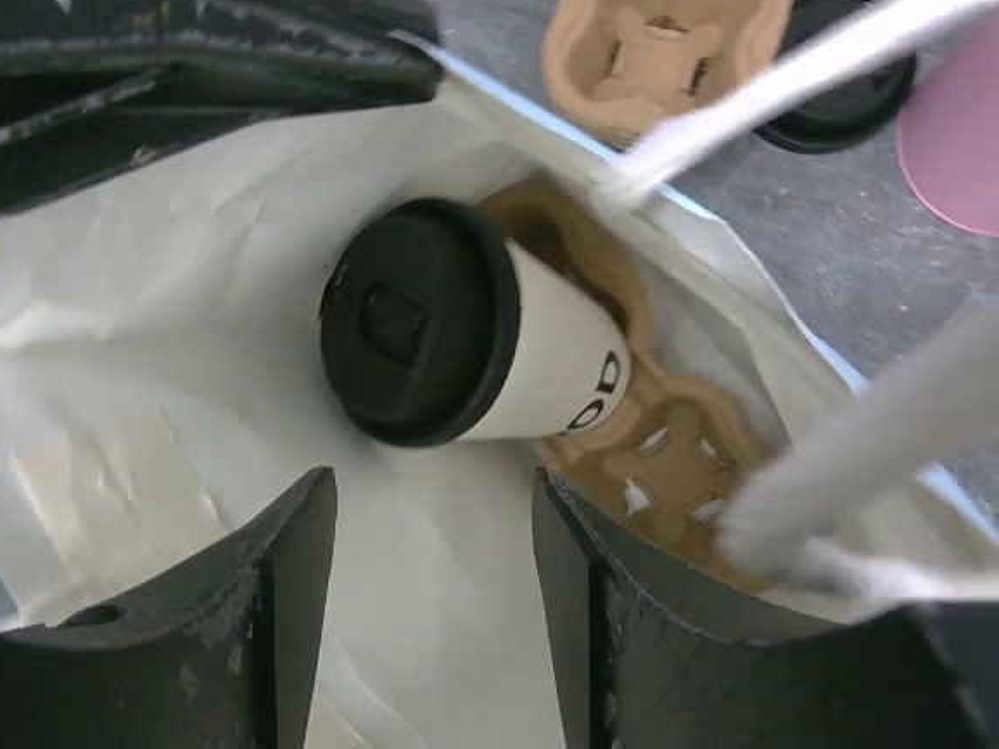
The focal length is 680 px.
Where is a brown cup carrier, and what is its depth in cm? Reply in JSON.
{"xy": [643, 51], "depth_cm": 35.8}
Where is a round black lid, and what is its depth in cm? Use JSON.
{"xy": [851, 111], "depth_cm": 33.9}
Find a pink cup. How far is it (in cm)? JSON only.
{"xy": [948, 128], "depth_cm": 31.0}
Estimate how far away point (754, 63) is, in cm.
31.0
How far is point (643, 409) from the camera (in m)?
0.30
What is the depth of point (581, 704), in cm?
10.2
